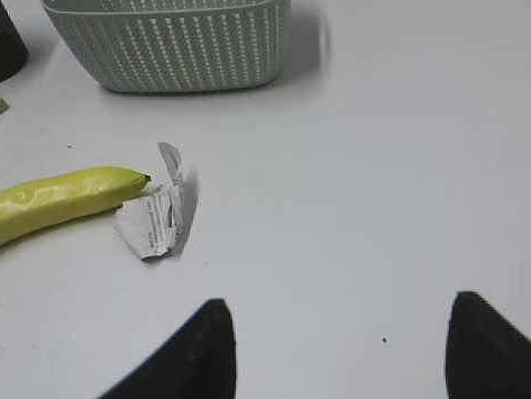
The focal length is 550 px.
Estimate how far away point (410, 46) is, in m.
0.56
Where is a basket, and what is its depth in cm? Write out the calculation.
Location: (152, 33)
Opposite edges: (60, 32), (287, 32)
Span in the image = 287 − 60 = 227 px
Physical span ≈ 19.0 cm
Depth = focal length × physical span ÷ span in the image = 550 × 19.0 ÷ 227 = 46.0 cm
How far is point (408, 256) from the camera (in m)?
0.40
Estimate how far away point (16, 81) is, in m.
0.54
